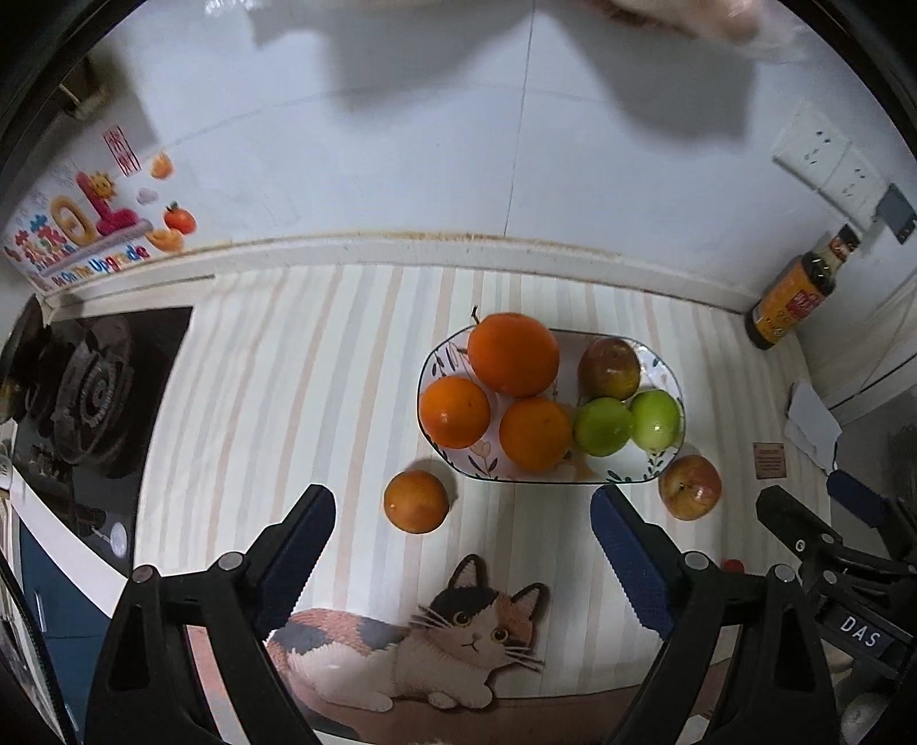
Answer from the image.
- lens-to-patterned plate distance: 30.9 cm
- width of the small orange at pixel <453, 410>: 5.9 cm
